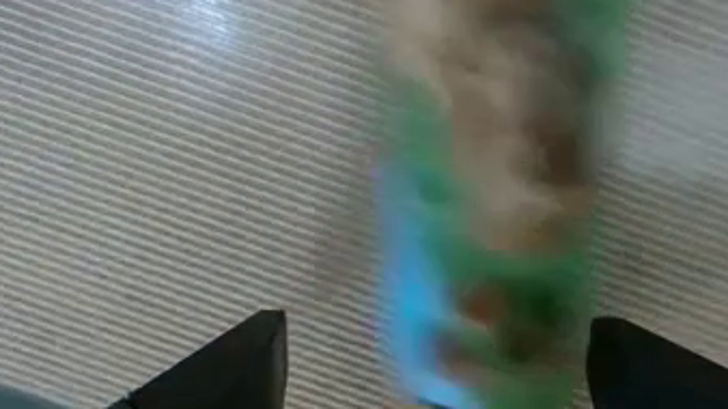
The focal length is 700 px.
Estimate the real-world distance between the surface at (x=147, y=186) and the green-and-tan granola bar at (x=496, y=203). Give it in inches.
2.5 inches
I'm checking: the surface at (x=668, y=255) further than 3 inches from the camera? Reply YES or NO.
YES
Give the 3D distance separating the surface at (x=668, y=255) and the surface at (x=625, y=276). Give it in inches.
0.3 inches
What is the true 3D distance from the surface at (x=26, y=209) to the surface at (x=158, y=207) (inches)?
1.0 inches
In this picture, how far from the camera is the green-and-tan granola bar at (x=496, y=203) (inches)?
4.0 inches
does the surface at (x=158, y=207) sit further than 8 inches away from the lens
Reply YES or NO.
NO
